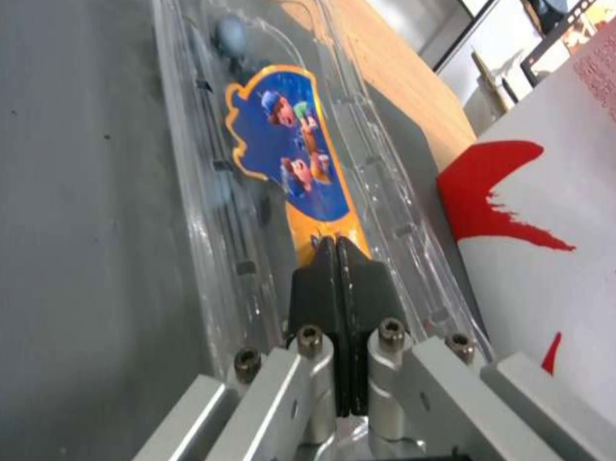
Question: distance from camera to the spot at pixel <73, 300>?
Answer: ~10.8cm

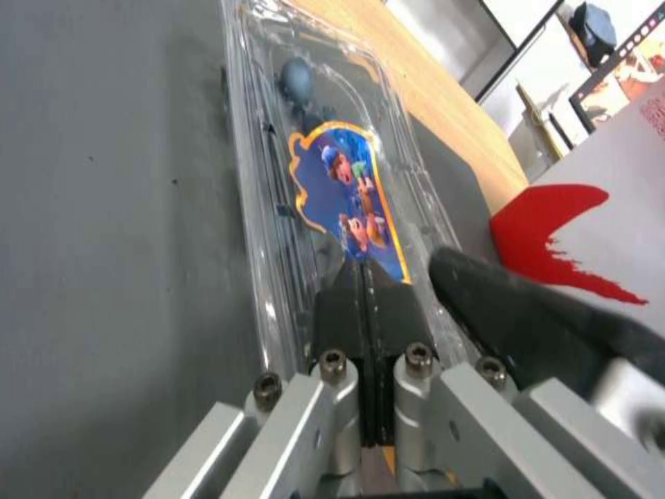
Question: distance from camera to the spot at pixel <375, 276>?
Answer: ~12.8cm

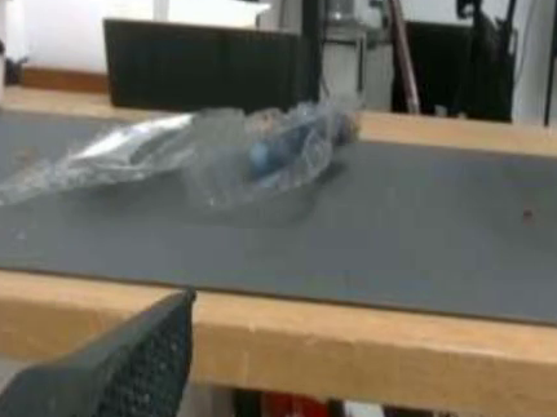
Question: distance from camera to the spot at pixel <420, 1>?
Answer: ~281.0cm

